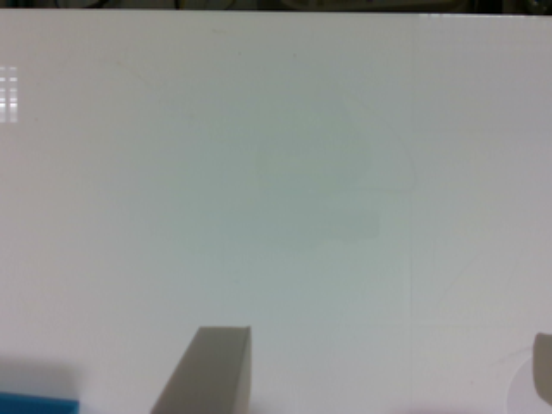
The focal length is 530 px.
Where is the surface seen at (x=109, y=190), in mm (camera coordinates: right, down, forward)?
(-115, -10, 363)

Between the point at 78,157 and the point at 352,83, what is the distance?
0.193 metres

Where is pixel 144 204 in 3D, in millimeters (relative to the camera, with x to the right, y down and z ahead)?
(-91, -1, 363)

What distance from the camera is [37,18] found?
358 mm

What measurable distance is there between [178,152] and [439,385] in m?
0.240

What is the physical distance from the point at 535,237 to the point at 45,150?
33.8cm

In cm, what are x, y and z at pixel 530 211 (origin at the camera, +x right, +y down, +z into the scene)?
(17.2, 0.4, 36.2)

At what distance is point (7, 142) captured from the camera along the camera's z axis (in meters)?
0.361

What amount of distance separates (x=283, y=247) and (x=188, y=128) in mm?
104

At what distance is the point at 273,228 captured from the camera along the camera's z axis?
363 millimetres

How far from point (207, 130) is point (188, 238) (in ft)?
0.248

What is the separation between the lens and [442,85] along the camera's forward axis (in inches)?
14.15

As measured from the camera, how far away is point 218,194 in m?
0.362

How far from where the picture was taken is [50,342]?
36.7cm

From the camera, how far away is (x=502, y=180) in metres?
0.362

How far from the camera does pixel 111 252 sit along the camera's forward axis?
1.195ft

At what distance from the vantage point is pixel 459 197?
362 millimetres

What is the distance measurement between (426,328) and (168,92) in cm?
23.9
